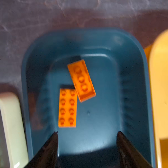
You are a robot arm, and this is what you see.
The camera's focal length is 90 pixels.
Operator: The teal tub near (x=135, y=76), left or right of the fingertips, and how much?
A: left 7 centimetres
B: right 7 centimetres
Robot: B
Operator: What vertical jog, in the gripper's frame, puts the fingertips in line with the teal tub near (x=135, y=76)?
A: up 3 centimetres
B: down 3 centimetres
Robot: A
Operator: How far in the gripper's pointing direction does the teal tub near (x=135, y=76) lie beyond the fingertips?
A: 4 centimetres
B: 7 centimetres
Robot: B
